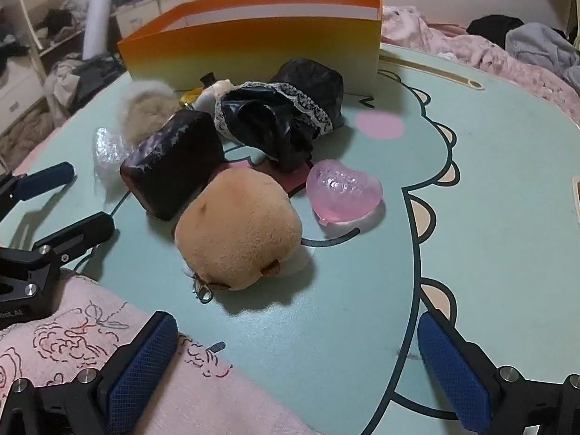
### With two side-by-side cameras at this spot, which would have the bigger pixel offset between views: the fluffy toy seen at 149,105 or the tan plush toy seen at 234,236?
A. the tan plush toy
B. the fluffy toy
A

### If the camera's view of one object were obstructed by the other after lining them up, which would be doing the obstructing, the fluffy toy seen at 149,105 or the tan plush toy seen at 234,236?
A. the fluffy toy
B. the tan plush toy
B

